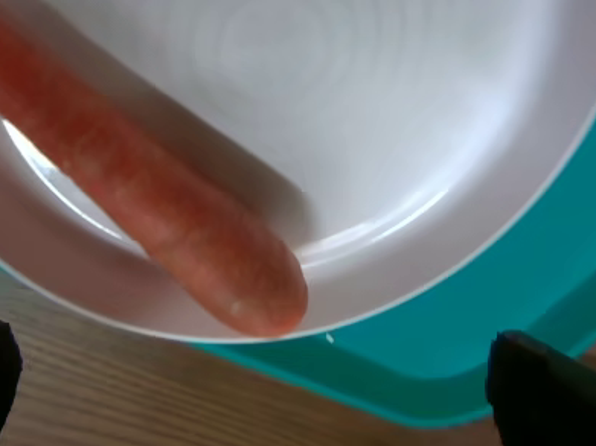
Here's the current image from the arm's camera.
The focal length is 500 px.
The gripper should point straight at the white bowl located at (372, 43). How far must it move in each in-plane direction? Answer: Shift 3.4 centimeters to the right and 4.4 centimeters up.
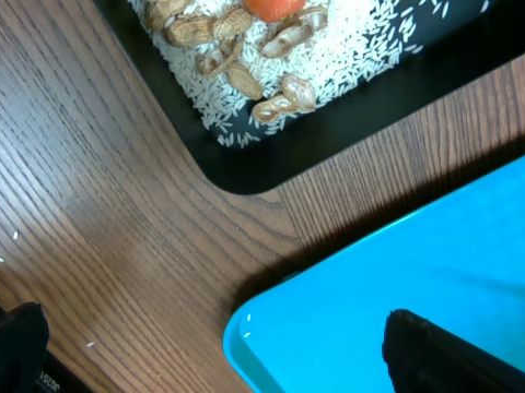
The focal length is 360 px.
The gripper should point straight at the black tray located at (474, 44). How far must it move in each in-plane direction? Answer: Shift 12.5 centimeters to the right and 6.4 centimeters up.
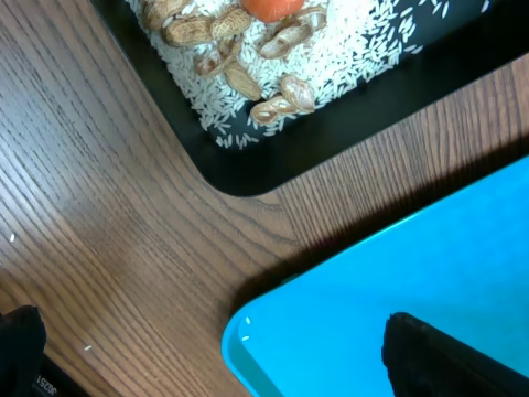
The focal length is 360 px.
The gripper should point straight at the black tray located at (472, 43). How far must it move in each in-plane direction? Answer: Shift 12.5 centimeters to the right and 6.5 centimeters up.
